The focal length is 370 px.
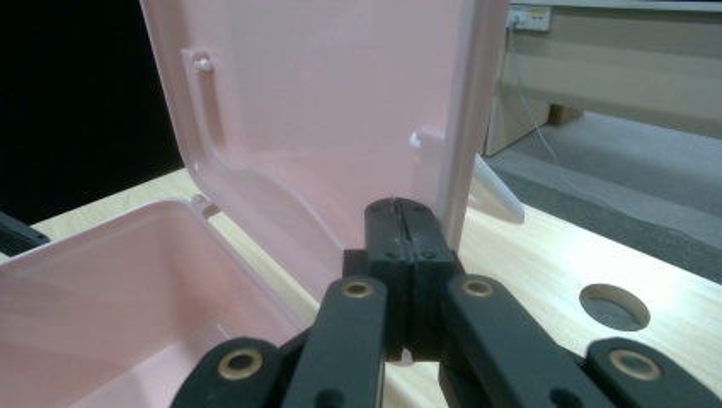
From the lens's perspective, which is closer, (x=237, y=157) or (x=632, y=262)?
(x=237, y=157)

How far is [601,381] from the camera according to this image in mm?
52

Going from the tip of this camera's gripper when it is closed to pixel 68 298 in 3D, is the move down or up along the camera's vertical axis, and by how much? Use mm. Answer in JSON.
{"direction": "down", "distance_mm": 52}

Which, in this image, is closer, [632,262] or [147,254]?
[147,254]

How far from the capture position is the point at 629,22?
1176mm

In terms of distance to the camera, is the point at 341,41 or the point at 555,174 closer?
the point at 341,41

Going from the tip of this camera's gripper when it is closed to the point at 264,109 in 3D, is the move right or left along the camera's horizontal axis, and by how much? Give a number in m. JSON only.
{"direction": "left", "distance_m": 0.062}

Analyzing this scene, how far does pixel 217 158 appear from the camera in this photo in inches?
10.21

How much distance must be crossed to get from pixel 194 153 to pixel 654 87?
1.49 meters

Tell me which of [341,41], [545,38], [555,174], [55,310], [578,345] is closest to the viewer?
[341,41]

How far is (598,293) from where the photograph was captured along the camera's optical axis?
1.071 ft

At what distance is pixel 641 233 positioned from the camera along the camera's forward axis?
1295 millimetres

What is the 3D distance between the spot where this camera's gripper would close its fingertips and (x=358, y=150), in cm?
6.0

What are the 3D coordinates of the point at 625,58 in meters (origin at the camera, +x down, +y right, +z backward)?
(-0.493, 0.893, -1.228)

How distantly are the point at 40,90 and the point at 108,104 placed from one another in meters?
0.10

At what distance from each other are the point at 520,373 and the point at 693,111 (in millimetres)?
1567

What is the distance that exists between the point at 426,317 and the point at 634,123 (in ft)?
8.02

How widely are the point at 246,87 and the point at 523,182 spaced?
5.252ft

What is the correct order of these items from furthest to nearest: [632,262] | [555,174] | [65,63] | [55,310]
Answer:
1. [555,174]
2. [65,63]
3. [632,262]
4. [55,310]

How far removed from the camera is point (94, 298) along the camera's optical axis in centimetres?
24.8

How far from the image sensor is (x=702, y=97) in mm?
1141

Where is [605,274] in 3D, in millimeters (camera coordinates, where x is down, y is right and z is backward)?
(63, 223, -333)

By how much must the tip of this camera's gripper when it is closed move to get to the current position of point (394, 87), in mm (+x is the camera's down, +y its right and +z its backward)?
(-48, 3, -12)

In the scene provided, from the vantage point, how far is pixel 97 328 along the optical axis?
0.844 ft

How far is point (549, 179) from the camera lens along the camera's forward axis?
1.62 meters

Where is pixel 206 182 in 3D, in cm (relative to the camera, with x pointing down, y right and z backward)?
(-1.6, -10.8, -26.2)
